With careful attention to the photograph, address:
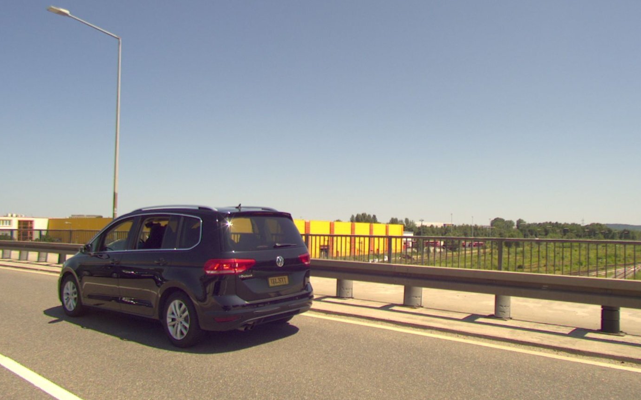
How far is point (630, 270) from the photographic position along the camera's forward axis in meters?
7.60

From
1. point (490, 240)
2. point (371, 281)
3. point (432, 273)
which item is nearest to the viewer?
point (432, 273)

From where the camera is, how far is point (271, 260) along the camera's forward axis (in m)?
4.64

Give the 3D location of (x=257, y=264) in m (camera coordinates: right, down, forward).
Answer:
(-0.62, 0.62, 4.59)

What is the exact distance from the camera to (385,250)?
10.6 meters

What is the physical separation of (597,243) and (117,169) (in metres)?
16.5

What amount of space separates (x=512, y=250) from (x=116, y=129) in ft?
50.7

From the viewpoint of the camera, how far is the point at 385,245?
1056 centimetres

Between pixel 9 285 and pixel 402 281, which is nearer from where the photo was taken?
pixel 402 281

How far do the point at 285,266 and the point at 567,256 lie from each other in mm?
5984

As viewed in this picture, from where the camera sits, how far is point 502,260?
348 inches

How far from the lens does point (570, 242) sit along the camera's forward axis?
26.5ft

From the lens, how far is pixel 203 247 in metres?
6.05

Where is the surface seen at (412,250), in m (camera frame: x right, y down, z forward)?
(1.99, 1.08, 10.00)

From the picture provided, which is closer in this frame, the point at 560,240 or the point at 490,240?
the point at 560,240

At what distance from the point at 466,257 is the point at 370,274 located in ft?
9.94

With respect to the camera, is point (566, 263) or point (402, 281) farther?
point (566, 263)

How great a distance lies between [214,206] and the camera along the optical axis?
5.35m

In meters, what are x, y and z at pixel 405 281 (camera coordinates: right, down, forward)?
(1.26, 1.17, 6.83)

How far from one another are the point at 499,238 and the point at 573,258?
1299 mm

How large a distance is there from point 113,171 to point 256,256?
1550 centimetres

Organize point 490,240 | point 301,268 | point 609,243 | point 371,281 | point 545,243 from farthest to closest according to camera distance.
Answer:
1. point 490,240
2. point 545,243
3. point 609,243
4. point 371,281
5. point 301,268

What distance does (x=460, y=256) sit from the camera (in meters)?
9.35
